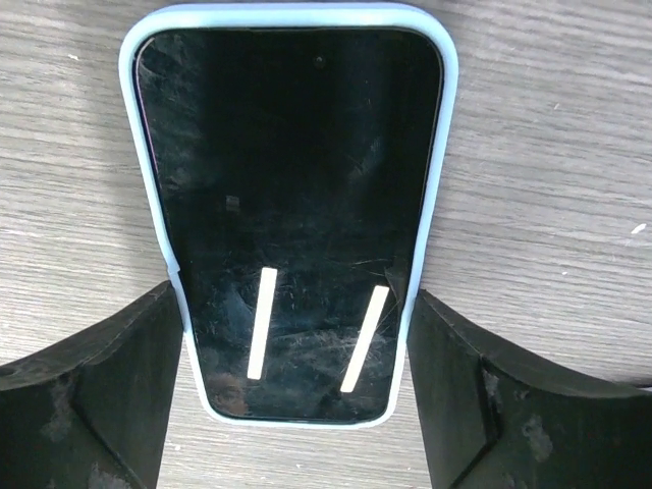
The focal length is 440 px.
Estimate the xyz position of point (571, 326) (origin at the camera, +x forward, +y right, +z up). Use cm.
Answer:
(16.5, 9.0, -3.0)

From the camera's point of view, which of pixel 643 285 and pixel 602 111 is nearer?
pixel 602 111

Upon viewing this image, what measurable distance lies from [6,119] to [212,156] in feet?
0.19

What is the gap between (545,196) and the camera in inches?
5.18

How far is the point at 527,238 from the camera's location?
0.14 meters

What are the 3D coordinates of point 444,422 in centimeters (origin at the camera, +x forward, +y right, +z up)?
(10.8, 2.9, -4.3)

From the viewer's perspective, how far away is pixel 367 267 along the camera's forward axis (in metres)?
0.13

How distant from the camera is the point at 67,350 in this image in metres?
0.09

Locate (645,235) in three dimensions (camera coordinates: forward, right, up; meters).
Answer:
(0.141, 0.099, 0.003)

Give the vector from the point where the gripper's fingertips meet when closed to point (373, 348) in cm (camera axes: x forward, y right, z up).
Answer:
(0.0, 2.6, -1.8)

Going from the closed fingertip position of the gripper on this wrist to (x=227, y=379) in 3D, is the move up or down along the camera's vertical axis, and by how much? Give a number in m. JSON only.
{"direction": "down", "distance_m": 0.032}

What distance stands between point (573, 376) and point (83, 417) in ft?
0.28

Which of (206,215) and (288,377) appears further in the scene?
(288,377)

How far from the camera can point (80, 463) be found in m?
0.07

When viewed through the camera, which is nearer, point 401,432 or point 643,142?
point 643,142

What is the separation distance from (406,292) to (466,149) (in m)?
0.05

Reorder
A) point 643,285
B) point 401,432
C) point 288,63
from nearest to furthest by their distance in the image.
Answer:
point 288,63, point 643,285, point 401,432

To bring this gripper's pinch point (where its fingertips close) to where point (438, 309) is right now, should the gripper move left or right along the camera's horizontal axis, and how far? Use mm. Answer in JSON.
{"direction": "right", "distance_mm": 41}

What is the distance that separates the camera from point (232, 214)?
0.12 meters

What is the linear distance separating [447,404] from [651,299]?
0.332 feet

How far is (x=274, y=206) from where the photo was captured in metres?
0.12

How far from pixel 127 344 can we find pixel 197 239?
3.8cm

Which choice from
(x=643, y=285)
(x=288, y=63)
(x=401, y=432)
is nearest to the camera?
(x=288, y=63)

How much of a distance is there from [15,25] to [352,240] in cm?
9.9

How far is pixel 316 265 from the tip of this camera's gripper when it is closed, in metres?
0.02

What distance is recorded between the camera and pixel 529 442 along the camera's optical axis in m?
0.07

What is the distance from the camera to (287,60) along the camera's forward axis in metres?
0.10
